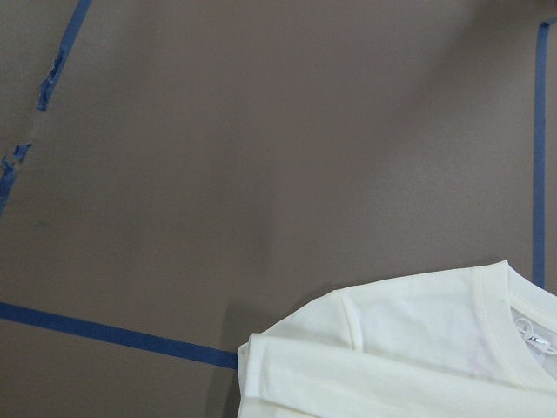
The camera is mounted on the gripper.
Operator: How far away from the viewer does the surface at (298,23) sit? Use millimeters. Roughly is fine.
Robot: Approx. 348 millimetres.
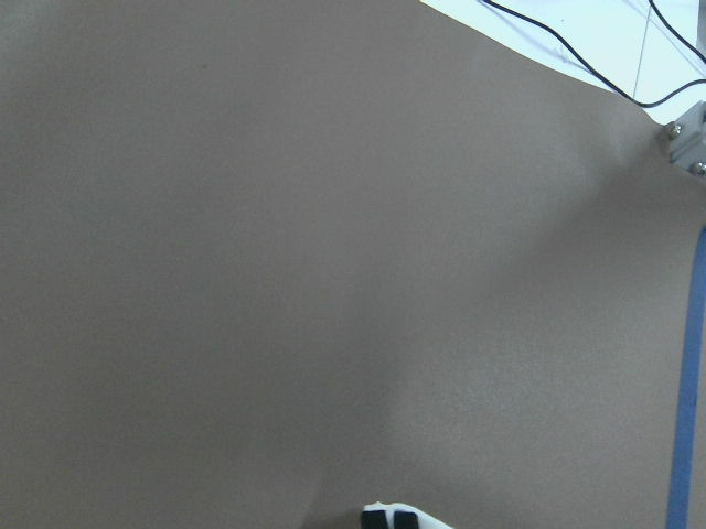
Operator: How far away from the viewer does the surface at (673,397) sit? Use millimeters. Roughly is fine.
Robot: Approx. 238 millimetres.
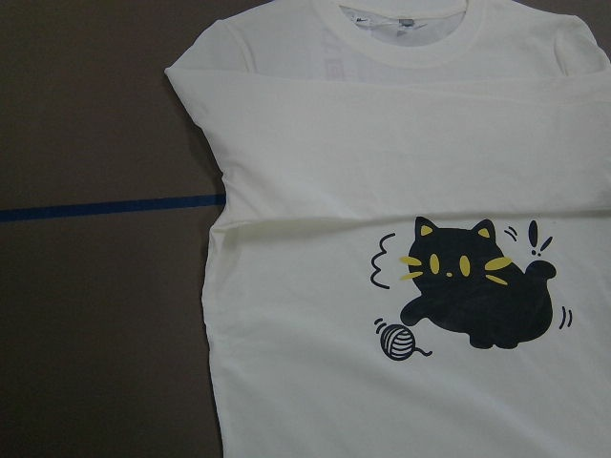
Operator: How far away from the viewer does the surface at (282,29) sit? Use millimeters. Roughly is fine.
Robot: Approx. 454 millimetres.
